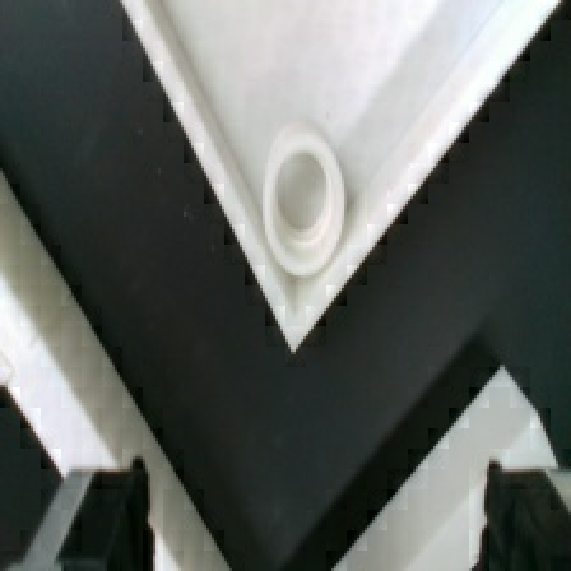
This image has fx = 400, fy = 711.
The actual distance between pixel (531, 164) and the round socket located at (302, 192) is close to 4.2 in.
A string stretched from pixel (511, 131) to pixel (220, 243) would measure 5.4 in.
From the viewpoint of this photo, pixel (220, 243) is 7.3 in away.
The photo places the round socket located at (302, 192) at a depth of 6.9 in.
